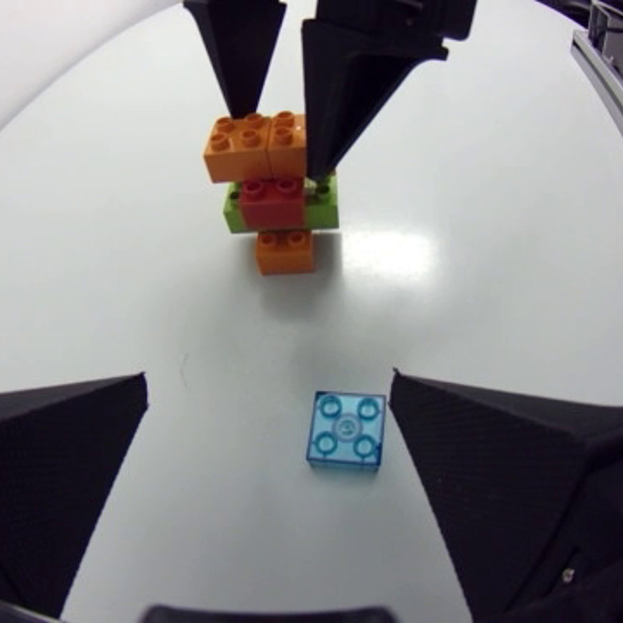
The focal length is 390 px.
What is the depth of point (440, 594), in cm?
11.5
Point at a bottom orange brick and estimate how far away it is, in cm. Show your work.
Location: (286, 248)
Opposite edges: (255, 253), (312, 250)
Apparent size = √((312 − 255)² + (253 − 250)²) = 57 px
True size ≈ 3.2 cm
Distance = focal length × true size / apparent size = 390 × 3.2 / 57 = 21.9 cm
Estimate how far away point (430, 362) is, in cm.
18.0
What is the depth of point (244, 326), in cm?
21.5
